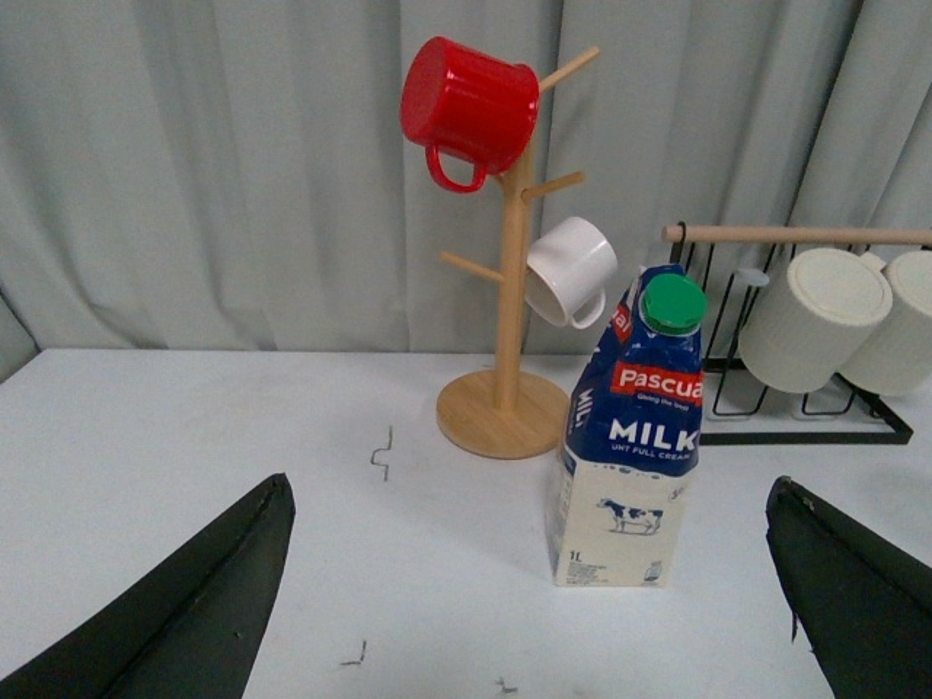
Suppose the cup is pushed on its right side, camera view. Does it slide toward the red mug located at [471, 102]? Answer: yes
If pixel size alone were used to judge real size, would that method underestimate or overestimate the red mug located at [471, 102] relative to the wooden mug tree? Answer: overestimate
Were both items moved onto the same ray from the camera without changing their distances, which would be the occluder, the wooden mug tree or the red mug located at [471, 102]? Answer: the red mug
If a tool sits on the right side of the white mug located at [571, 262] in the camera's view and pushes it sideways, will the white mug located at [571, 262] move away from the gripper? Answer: no
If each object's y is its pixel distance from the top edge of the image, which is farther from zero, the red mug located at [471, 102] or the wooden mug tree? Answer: the wooden mug tree
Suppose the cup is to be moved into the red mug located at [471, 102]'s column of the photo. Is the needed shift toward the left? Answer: yes
